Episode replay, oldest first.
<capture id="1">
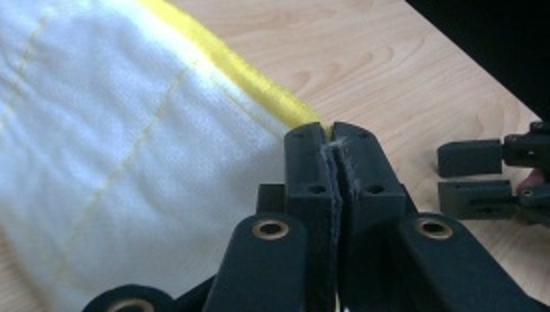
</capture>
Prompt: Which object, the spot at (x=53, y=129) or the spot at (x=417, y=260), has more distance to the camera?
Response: the spot at (x=53, y=129)

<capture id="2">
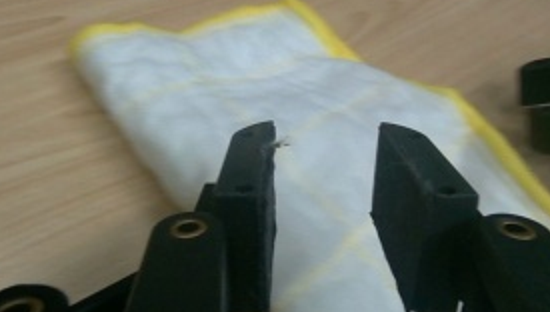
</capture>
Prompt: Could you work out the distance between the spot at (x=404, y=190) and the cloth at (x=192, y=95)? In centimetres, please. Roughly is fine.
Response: 11 centimeters

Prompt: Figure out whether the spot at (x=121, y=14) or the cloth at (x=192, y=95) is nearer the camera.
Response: the cloth at (x=192, y=95)

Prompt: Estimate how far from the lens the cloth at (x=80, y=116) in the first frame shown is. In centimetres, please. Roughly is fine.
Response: 13 centimeters

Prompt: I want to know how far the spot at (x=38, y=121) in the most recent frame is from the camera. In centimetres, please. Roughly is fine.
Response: 17 centimeters

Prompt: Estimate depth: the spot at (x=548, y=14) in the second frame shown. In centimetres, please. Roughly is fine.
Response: 35 centimeters

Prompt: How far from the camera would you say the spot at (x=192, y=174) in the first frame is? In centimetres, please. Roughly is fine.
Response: 12 centimeters

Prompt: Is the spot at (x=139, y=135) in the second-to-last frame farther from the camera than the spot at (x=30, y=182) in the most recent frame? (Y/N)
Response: N

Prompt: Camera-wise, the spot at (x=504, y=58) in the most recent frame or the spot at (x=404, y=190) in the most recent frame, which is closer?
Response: the spot at (x=404, y=190) in the most recent frame

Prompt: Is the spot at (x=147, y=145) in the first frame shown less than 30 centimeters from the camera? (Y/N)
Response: Y

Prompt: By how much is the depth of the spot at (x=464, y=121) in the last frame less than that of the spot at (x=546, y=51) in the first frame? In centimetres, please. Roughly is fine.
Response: 39 centimeters

